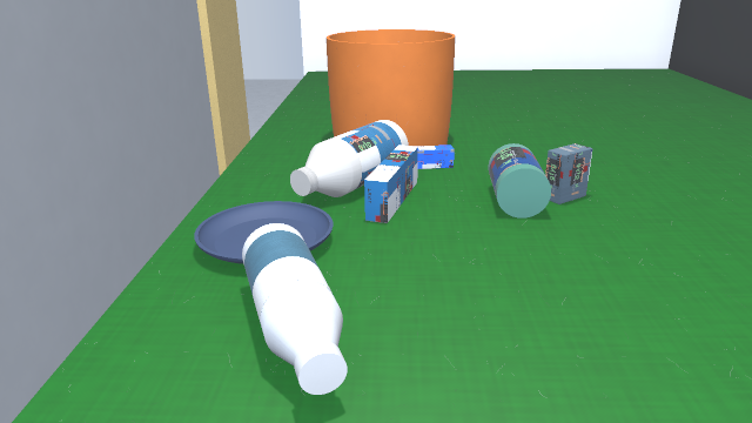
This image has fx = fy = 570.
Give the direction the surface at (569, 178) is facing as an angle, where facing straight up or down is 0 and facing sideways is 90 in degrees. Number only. 90
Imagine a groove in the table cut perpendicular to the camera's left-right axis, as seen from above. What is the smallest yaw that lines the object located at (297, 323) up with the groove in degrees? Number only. 19
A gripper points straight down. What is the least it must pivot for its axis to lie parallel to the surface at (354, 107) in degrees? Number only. 2
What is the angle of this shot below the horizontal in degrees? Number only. 23
